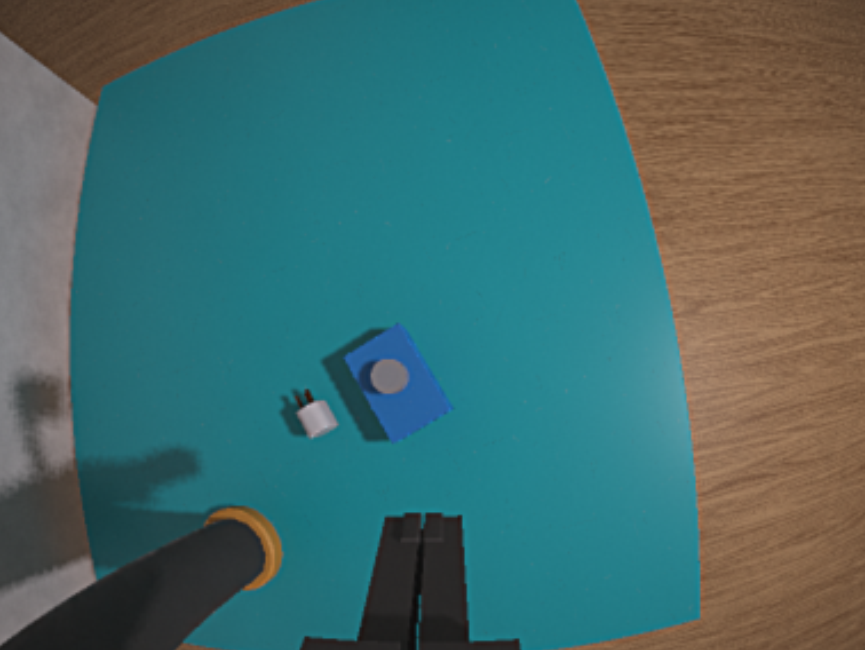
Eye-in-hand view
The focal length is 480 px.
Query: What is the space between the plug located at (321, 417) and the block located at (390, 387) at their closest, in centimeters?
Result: Approximately 4.3 cm.
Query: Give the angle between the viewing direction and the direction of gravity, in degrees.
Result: Approximately 12 degrees.
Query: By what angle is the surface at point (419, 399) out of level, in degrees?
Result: Approximately 0 degrees.
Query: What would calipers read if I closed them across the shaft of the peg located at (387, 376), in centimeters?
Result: Approximately 2.9 cm.
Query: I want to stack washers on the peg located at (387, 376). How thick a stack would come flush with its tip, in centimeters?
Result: Approximately 1.6 cm.
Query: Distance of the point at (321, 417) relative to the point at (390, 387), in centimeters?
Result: Approximately 7.6 cm.
